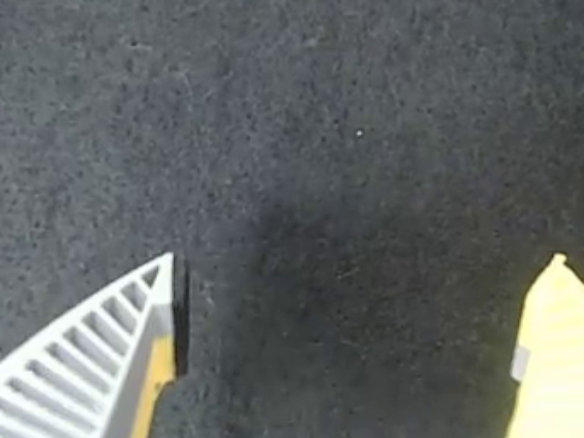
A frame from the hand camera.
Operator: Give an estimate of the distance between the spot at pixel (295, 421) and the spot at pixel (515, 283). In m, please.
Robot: 0.047 meters
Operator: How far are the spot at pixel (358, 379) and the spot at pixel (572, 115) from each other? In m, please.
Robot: 0.061 meters
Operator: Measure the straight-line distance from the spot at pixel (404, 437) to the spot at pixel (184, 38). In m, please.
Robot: 0.083 meters
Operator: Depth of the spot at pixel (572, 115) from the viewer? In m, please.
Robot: 0.142 meters
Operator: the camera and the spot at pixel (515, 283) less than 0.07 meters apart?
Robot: no
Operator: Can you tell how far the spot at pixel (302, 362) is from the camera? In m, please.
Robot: 0.146 meters
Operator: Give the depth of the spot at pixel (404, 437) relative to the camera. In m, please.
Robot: 0.148 meters
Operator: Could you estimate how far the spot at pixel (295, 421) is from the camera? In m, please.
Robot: 0.147 meters
